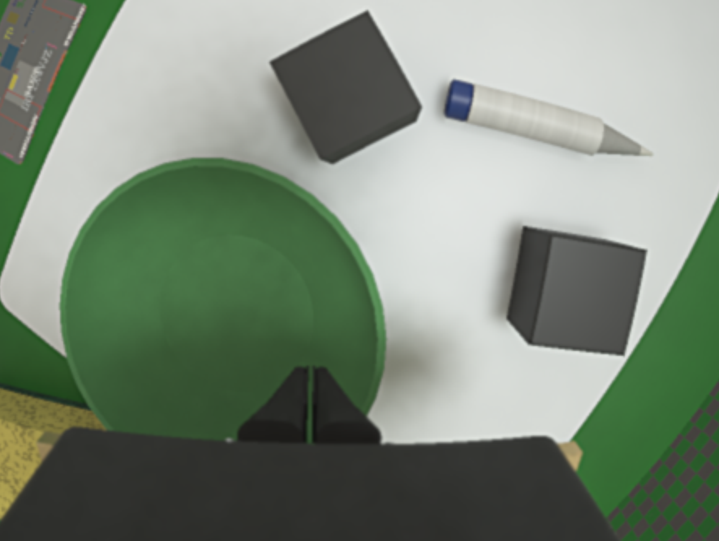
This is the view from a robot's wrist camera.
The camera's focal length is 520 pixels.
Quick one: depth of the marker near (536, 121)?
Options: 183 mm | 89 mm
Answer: 183 mm
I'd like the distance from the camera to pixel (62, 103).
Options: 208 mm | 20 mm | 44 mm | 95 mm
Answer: 208 mm
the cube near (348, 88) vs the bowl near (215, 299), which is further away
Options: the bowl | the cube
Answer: the bowl
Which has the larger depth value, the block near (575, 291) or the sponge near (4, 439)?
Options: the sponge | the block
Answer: the sponge
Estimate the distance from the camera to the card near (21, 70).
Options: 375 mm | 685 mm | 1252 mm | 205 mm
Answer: 205 mm
